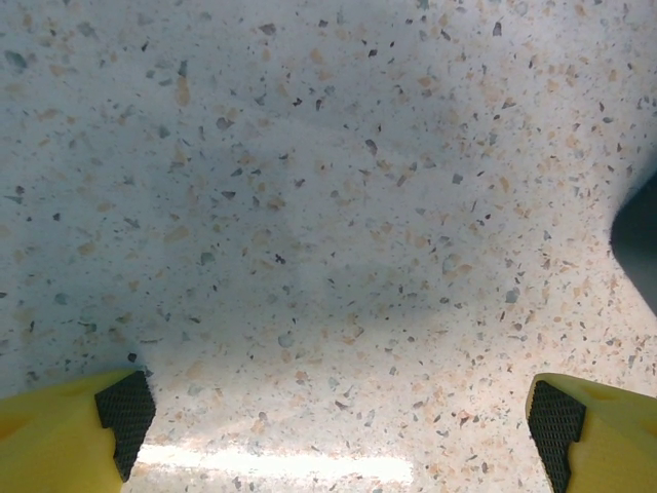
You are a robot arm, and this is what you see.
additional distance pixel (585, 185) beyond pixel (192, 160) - 28 mm.
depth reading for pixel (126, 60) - 84 mm.
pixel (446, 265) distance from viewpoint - 110 mm.
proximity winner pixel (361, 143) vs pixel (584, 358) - Pixel (361, 143).
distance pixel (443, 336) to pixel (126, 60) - 103 mm.
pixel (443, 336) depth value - 112 mm.
